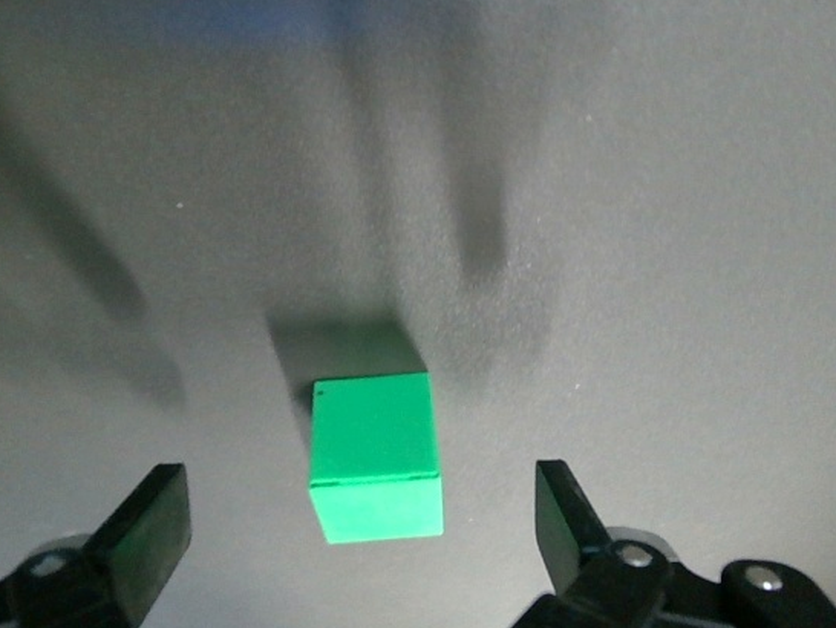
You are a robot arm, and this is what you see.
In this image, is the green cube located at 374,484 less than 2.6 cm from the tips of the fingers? yes
